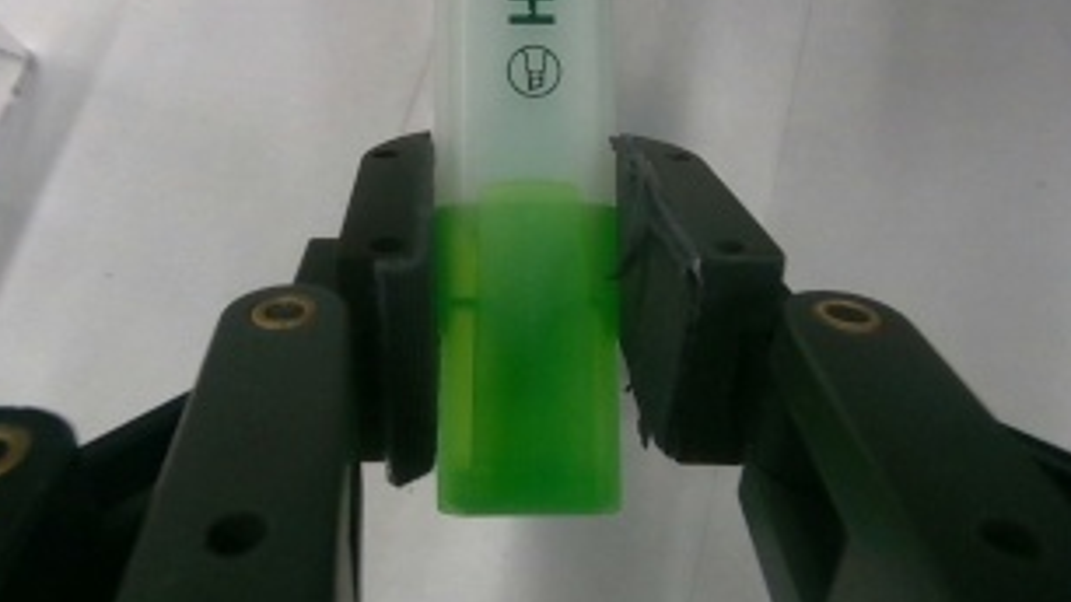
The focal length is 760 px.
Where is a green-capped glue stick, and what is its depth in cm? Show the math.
Position in the image: (526, 218)
Edge pixels: (439, 184), (611, 182)
Size in pixels = √((611 − 439)² + (184 − 182)²) = 172 px
Physical size ≈ 2.1 cm
Depth = focal length × physical size / size in pixels = 760 × 2.1 / 172 = 9.3 cm
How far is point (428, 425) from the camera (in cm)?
8.6
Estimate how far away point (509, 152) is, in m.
0.092
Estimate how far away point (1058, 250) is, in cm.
16.6
